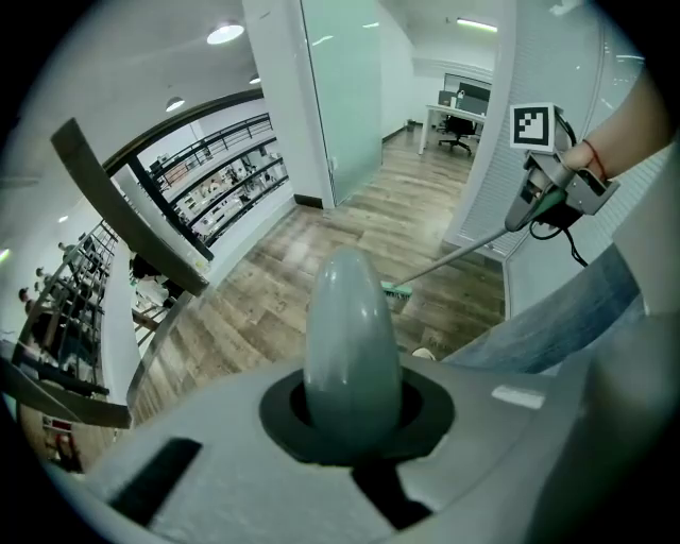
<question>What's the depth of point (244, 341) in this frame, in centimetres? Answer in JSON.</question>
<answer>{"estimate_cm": 71.7}</answer>
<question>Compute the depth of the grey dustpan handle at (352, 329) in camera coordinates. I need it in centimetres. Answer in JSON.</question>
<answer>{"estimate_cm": 7.0}</answer>
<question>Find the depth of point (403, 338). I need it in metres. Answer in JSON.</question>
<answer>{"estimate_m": 0.668}</answer>
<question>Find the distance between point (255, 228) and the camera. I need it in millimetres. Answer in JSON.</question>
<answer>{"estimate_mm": 1095}</answer>
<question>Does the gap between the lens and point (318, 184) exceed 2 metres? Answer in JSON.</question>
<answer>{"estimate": false}</answer>
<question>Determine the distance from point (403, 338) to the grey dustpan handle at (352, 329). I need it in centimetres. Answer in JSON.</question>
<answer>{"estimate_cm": 71.0}</answer>
